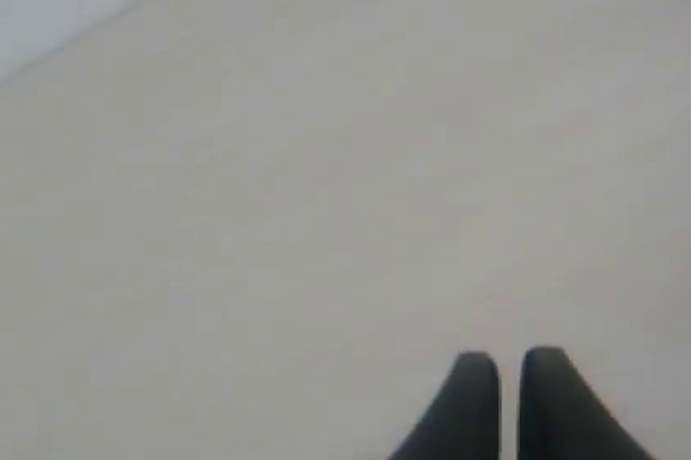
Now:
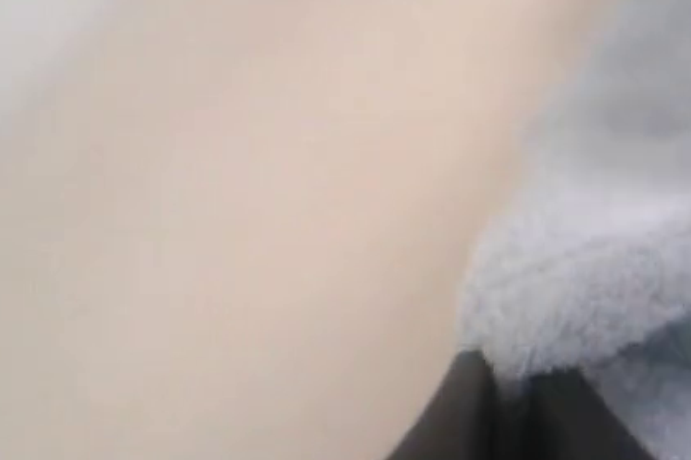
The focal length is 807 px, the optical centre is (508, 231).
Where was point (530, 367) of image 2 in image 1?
moved
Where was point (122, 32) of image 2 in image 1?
out of view
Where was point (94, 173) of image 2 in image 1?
out of view
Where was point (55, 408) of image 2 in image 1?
[562, 25]
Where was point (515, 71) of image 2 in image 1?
out of view
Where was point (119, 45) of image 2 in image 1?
out of view
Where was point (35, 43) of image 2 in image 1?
out of view
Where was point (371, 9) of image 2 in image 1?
out of view
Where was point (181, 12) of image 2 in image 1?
out of view
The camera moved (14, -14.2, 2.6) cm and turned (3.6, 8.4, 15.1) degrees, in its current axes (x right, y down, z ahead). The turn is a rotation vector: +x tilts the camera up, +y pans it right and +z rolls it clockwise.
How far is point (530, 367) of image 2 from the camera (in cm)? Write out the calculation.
Same point in image 1: it moved, so can't triangulate
Depth by eye ≈ 10.9 cm
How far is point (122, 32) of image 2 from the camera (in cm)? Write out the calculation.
Same point in image 1: out of view, so can't triangulate
Depth by eye ≈ 41.3 cm
